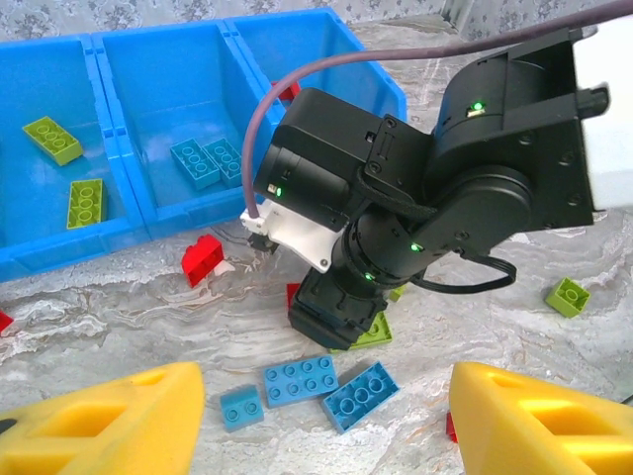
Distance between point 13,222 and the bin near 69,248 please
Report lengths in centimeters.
11.3 cm or so.
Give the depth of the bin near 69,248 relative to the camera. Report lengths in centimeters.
Looks like 35.8 cm.
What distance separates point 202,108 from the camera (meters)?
Estimated at 0.543 m.
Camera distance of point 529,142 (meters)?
Approximately 0.146 m.
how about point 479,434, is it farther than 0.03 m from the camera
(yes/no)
Yes.
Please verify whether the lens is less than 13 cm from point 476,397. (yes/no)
Yes.
